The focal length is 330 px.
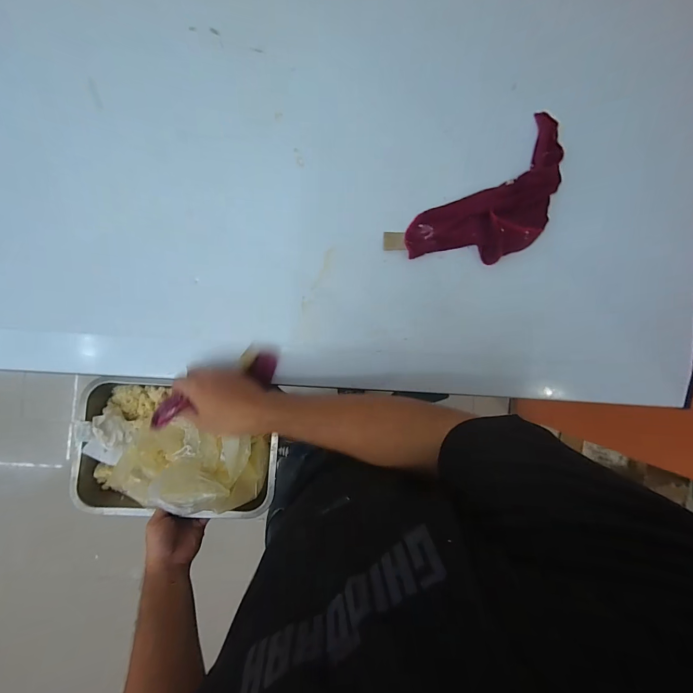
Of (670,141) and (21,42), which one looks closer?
(21,42)

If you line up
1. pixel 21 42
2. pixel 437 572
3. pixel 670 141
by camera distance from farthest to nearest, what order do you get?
pixel 670 141 > pixel 21 42 > pixel 437 572

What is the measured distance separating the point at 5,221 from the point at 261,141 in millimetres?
391

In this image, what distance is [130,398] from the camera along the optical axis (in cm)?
55.6

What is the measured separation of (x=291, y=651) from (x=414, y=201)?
0.503m

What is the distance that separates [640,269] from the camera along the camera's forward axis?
0.536 meters

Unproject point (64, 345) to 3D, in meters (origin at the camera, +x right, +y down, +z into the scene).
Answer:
(-0.453, -0.002, 0.533)

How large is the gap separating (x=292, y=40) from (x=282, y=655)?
686 mm

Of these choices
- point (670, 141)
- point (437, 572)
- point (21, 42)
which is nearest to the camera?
point (437, 572)

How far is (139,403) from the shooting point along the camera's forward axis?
55.8 centimetres

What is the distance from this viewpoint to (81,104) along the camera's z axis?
47.0cm

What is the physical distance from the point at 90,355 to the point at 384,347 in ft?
1.564

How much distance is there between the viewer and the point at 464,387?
46.0 cm

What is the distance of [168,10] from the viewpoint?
46.5cm

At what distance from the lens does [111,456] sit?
527 mm

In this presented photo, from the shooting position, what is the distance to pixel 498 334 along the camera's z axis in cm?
44.6

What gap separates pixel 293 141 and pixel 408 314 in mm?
303

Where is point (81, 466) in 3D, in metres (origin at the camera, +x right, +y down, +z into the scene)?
(-0.415, 0.189, 0.524)

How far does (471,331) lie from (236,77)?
49.5 cm

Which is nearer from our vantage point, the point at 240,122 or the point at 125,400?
the point at 240,122

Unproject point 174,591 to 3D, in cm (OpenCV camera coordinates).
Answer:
(-23.5, 33.5, 45.7)

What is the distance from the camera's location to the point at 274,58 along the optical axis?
0.469 metres

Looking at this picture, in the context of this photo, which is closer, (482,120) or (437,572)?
(437,572)
